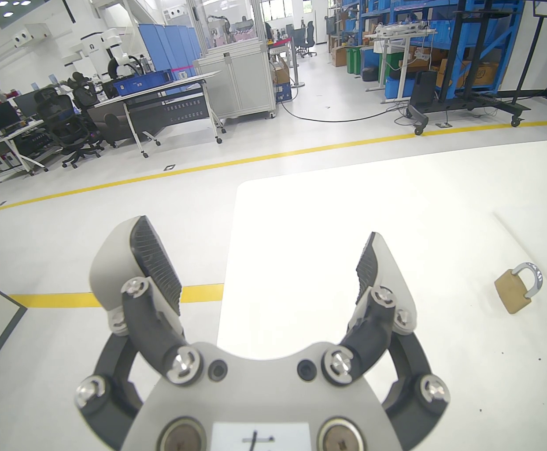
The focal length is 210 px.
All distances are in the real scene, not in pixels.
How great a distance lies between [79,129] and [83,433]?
3831 mm

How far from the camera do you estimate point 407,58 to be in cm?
211.4

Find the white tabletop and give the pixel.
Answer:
(346, 222)

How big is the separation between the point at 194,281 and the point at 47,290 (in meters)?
1.158

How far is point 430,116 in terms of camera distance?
2.127m

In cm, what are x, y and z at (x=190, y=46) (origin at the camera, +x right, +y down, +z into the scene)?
(-231.9, -496.8, 554.1)

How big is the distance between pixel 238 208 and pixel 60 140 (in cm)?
401.4

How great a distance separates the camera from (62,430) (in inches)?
31.00

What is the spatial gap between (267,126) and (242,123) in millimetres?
436

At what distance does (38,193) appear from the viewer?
2.540m

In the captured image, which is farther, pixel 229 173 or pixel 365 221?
pixel 229 173

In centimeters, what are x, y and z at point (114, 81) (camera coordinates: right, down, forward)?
(-204.7, -186.1, 251.3)

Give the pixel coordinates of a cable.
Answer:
(328,120)

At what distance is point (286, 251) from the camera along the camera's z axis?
356mm

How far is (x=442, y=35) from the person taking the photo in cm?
187.3

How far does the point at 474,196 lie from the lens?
373 millimetres

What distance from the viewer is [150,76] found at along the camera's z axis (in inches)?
85.02

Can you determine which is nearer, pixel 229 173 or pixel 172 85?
pixel 229 173

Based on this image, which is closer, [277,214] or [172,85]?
[277,214]
